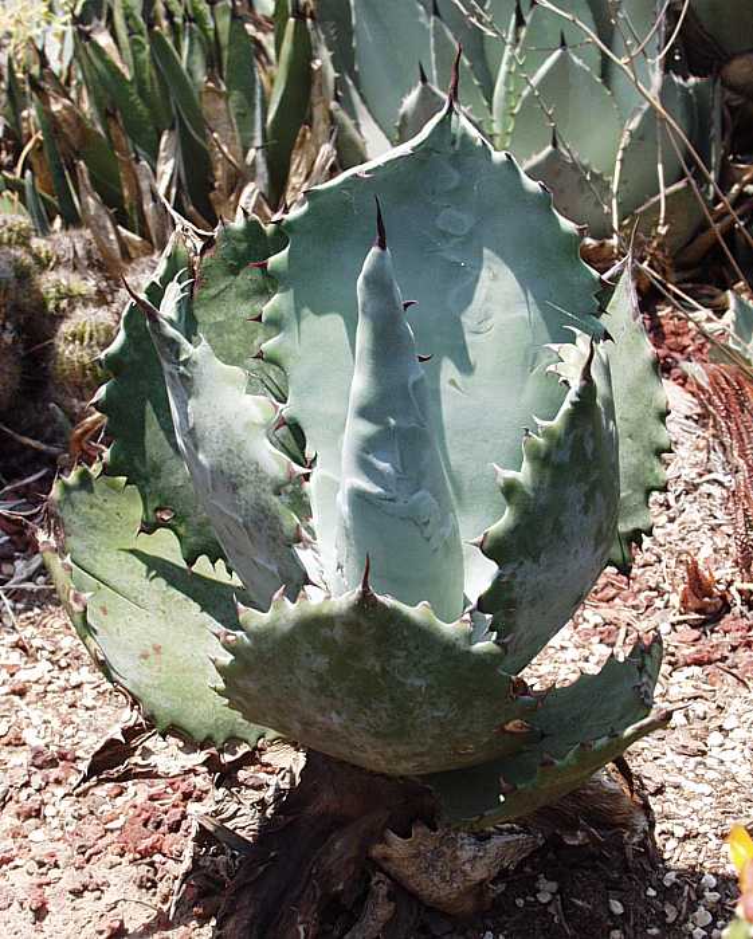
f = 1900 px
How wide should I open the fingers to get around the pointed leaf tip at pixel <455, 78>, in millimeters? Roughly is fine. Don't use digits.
five millimetres
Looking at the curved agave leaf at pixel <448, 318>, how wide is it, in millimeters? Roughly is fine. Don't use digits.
one hundred eighty-seven millimetres
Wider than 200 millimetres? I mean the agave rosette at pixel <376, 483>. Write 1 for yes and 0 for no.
1
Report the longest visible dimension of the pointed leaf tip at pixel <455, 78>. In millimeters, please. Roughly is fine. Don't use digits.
thirty-five millimetres
